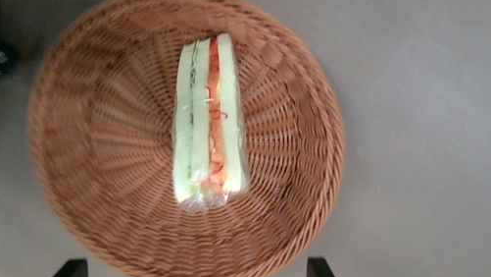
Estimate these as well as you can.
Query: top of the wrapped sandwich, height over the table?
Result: 12.8 cm
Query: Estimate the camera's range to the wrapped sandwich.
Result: 27.2 cm
